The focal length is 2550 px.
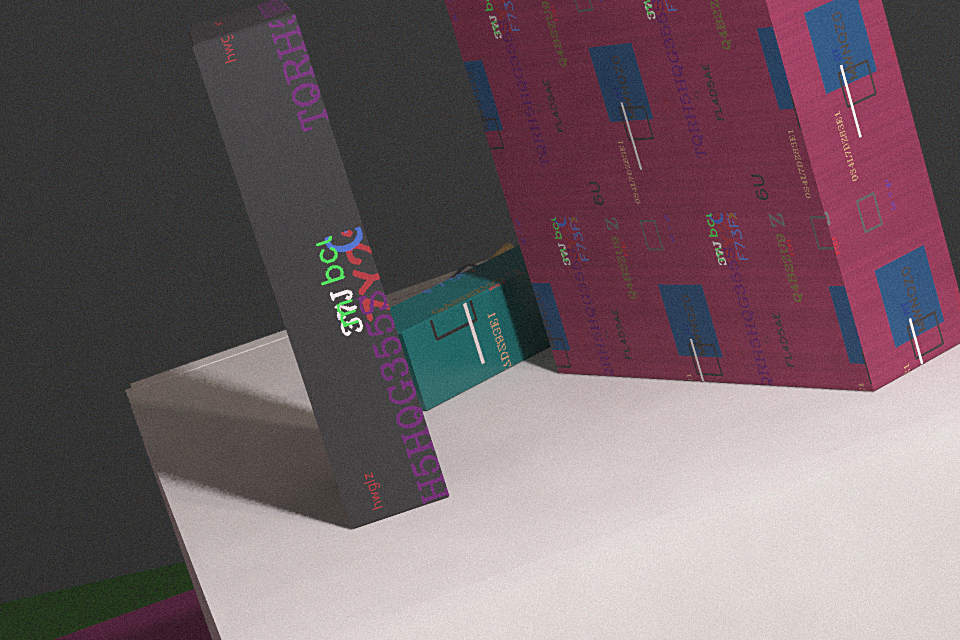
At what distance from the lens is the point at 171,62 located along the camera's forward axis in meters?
4.24

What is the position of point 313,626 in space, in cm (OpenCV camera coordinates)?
(-5.7, 10.5, 87.1)

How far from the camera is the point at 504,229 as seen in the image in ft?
13.81

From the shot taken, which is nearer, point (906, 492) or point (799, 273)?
point (906, 492)

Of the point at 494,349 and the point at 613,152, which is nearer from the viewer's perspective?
the point at 613,152

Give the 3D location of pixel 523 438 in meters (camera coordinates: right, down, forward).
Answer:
(0.017, 0.047, 1.014)

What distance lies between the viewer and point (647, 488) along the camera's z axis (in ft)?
2.97

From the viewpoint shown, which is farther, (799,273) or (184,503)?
(184,503)

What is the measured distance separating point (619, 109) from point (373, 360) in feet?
0.46

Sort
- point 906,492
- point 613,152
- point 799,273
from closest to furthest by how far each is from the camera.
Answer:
point 906,492, point 799,273, point 613,152

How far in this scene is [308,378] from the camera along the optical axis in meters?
0.95

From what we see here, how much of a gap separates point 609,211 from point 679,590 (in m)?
0.21

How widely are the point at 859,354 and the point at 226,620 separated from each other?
24.9cm

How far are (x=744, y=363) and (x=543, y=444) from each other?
0.09m

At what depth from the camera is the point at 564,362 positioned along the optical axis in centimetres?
108.5

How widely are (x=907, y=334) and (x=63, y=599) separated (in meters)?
3.70

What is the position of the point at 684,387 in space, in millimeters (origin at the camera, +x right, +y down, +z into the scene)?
(81, 27, 1015)

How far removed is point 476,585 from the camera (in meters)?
0.86

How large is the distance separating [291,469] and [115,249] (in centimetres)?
333.0

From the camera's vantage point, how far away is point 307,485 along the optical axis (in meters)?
1.04

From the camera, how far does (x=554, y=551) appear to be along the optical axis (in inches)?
34.29

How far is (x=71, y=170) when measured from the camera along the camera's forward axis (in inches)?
170.35

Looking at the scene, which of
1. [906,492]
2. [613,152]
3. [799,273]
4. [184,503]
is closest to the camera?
[906,492]
